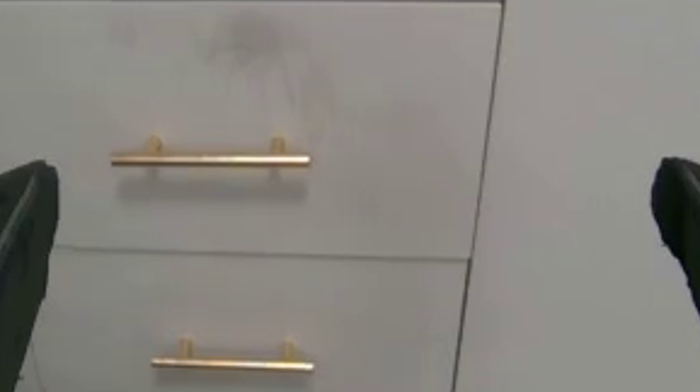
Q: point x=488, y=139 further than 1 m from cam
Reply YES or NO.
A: NO.
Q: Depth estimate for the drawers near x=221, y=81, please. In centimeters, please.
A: About 58.2 cm from the camera.
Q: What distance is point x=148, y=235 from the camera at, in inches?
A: 26.7 in from the camera.
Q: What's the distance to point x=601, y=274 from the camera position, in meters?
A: It's about 0.694 m away.
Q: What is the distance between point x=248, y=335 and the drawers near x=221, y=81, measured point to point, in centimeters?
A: Somewhere around 27.3 cm.
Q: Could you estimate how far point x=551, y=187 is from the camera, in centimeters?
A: Somewhere near 63.9 cm.
